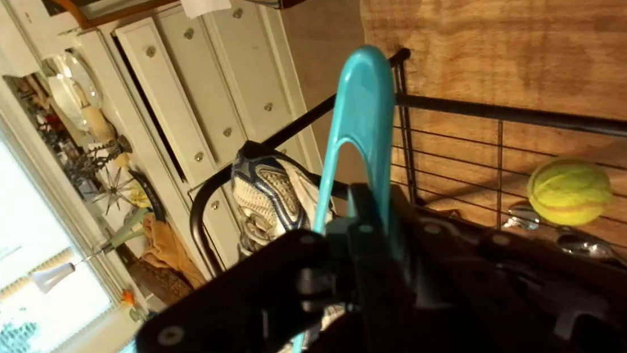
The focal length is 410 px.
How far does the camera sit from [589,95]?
19.56 inches

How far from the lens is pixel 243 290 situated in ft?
0.319

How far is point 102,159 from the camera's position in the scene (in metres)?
1.704

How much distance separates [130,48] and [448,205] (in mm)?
1241

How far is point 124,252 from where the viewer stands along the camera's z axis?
2.071 m

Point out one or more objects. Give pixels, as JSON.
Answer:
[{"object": "turquoise clothing hanger", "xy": [366, 89]}]

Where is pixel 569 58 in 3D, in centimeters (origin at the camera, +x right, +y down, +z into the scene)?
(29.4, -13.6, 48.7)

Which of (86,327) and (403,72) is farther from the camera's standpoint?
(86,327)

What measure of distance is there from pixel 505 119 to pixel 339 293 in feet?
1.167

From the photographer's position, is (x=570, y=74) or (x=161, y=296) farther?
(x=161, y=296)

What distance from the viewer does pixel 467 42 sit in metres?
0.552

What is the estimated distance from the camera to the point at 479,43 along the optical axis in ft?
1.781

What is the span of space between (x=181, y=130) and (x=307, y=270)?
164.6 cm

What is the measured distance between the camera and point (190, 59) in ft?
5.363

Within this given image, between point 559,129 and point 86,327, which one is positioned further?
point 86,327

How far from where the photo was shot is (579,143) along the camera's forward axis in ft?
1.735

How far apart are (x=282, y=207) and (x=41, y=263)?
83.57 inches

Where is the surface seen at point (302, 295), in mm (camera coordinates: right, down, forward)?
(-3, 35, 123)
